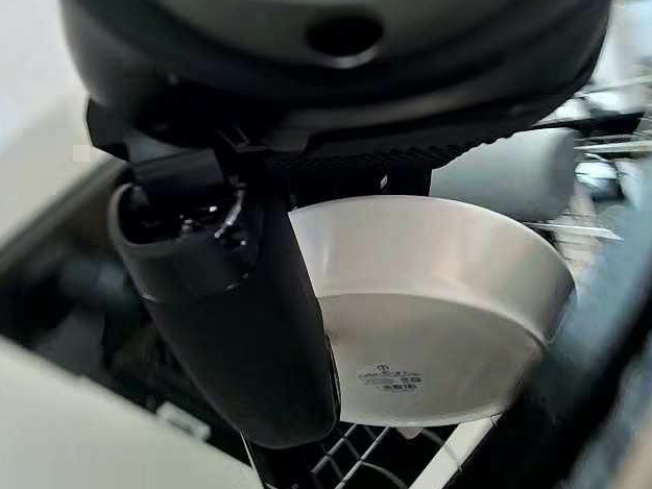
Is the point at (377, 303) less than 20 centimetres from the camera? yes
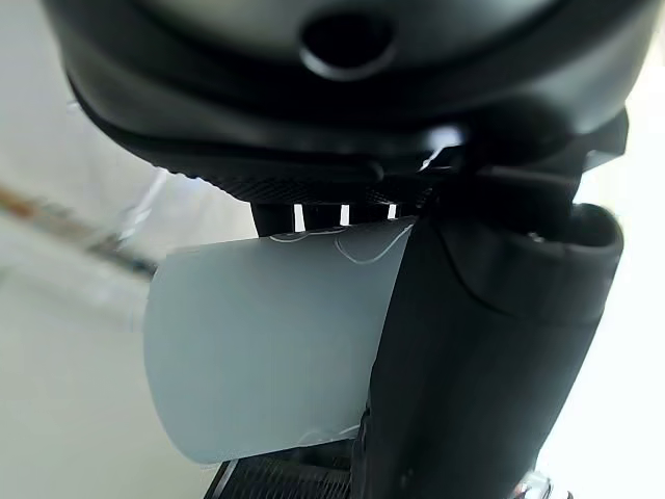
Is the point at (177, 403) less than 6 centimetres from the camera? no
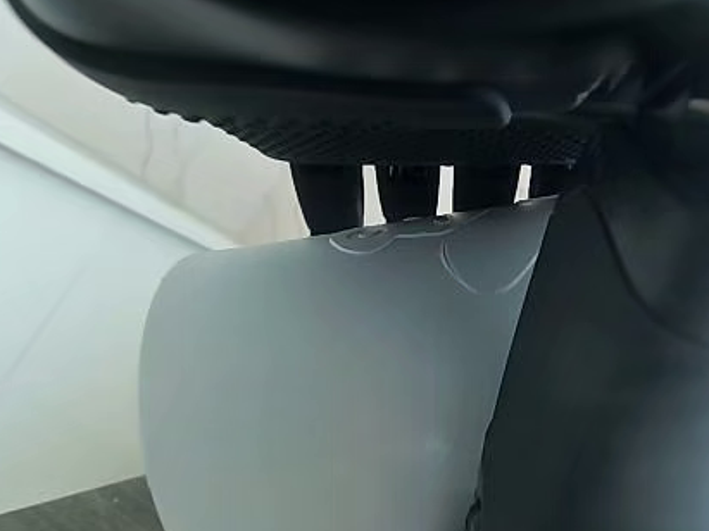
Is the point at (235, 524) less than 5 centimetres from the camera? no
